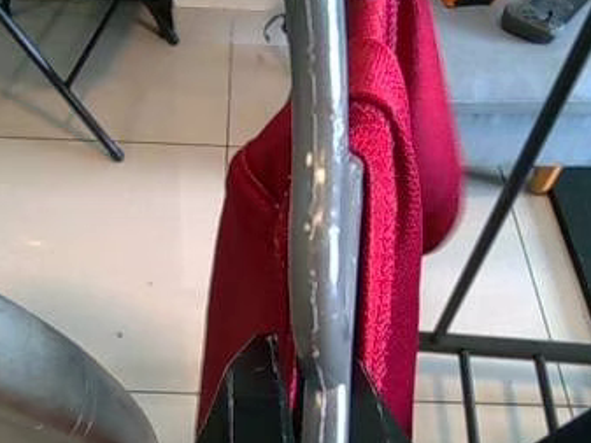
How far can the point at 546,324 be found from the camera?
3.734 ft

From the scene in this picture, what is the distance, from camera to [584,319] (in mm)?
1155

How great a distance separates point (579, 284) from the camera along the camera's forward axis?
119.8 centimetres

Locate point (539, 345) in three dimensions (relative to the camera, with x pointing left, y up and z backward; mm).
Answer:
(-350, -182, -1053)

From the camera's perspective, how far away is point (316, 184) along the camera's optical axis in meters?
0.068

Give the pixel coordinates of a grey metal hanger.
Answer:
(316, 196)

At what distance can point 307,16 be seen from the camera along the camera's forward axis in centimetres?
6.7

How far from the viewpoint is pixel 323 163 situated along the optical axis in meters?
0.068

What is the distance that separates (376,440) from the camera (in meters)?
0.078

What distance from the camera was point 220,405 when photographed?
0.270 feet

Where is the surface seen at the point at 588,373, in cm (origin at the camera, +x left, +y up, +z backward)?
(-43.6, -23.0, -109.3)
